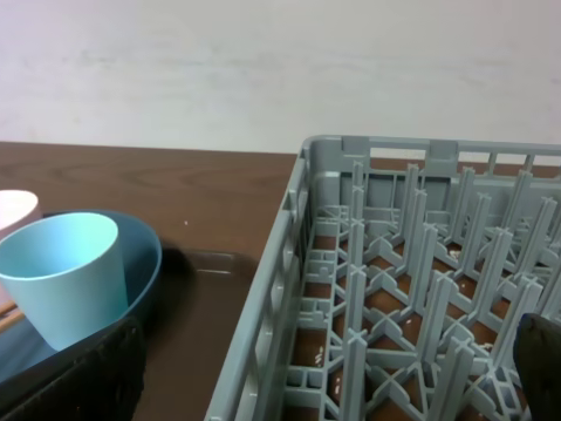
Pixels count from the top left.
What's the approach-axis offset to the light blue cup located at (x=61, y=276) from the fingertips? Tell me briefly. 11.5 centimeters forward.
left/right distance from the fingertips to the light blue cup located at (x=61, y=276)
Tell me briefly. That's 15.5 centimeters to the left.
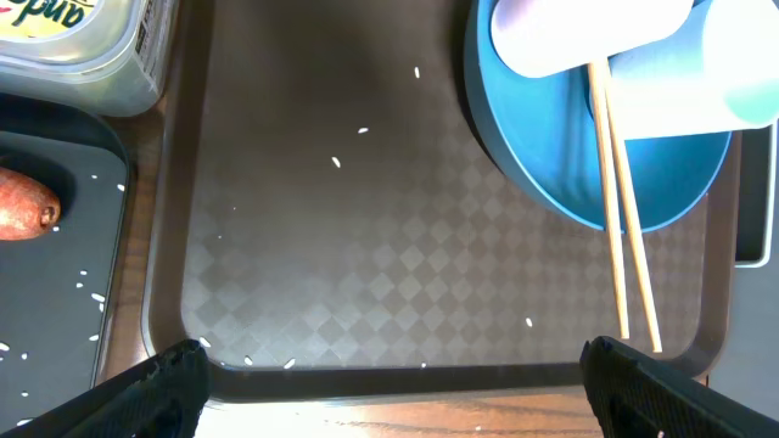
What's the approach-axis offset to the chopsticks from the fingertips? Tell me briefly. 12.5 centimeters forward.
left/right distance from the fingertips to the carrot
Tell me briefly. That's 14.2 centimeters to the left.
